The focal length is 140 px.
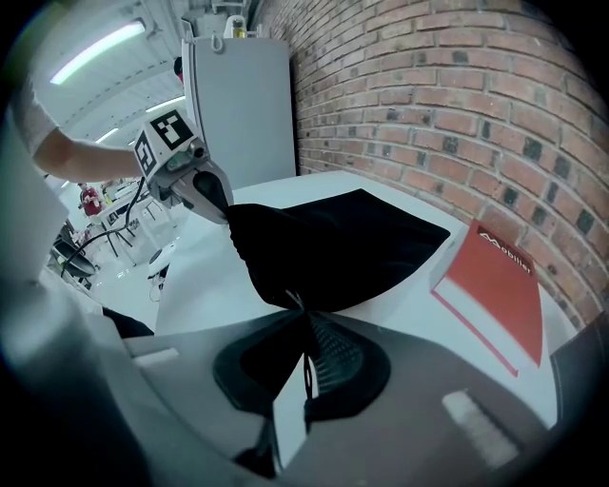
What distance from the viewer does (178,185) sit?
0.156 m

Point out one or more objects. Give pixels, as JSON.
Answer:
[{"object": "bag", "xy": [324, 247]}]

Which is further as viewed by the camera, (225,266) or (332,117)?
(332,117)

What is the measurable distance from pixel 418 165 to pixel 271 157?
0.727 meters

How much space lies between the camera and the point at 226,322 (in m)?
0.126

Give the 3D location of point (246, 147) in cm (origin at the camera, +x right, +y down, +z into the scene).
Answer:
(-32.1, -49.8, 65.2)

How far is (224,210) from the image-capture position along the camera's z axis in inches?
8.34

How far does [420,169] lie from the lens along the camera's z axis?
0.317 m

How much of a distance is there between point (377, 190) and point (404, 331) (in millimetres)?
390

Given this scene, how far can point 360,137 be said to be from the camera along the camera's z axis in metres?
0.449

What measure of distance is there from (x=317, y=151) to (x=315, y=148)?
27mm

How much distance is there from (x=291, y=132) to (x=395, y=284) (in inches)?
35.96

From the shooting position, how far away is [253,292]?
0.507ft

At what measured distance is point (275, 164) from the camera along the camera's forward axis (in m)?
0.782

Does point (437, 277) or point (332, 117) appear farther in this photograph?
point (332, 117)

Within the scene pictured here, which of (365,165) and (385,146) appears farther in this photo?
(365,165)

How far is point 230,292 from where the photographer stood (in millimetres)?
155

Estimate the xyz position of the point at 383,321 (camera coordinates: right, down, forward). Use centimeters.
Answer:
(7.4, 7.8, 12.1)
